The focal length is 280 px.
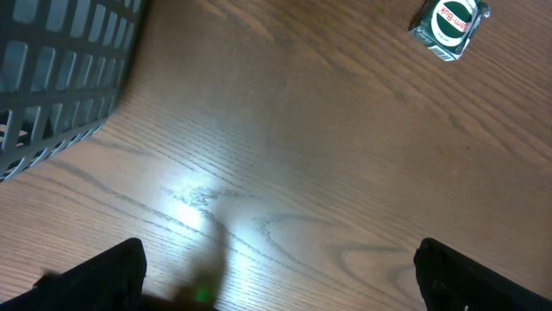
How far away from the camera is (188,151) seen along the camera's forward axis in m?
0.347

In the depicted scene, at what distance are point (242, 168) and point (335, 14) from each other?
213mm

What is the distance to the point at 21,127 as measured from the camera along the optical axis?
0.158m

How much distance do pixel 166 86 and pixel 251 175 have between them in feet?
0.482

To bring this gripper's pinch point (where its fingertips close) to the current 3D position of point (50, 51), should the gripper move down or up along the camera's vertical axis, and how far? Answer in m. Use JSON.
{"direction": "up", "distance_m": 0.095}

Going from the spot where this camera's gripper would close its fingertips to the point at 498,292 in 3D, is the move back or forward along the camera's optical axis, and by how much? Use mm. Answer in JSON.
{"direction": "back", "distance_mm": 33}

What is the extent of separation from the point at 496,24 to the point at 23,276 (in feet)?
2.239

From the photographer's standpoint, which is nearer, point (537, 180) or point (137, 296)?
point (137, 296)

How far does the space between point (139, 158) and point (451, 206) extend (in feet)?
1.384

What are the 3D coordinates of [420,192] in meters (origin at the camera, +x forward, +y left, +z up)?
(0.381, -0.194, -0.049)

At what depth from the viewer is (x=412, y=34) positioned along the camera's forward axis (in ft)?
1.092

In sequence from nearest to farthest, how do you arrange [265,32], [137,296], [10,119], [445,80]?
[137,296]
[10,119]
[265,32]
[445,80]

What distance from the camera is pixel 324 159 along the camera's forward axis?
14.22 inches

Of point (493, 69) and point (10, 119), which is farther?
point (493, 69)

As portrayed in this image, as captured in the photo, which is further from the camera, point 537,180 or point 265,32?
point 537,180

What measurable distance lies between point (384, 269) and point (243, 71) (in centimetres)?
33.6

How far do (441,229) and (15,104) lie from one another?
18.38 inches

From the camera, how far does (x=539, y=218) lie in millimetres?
404

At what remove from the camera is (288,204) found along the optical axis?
371 mm

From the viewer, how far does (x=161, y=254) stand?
375 mm

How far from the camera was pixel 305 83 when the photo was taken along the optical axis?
1.109 feet

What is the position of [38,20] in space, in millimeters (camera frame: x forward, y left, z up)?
(143, 124, 70)

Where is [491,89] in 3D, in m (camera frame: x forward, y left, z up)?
(0.355, -0.273, 0.086)

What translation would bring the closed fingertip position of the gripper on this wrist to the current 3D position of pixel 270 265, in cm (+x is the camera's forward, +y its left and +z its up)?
(29.5, 1.0, -11.9)

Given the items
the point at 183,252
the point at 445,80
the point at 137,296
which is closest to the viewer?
the point at 137,296

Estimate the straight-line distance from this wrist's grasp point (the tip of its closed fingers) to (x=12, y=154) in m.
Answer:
0.166

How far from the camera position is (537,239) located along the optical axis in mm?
412
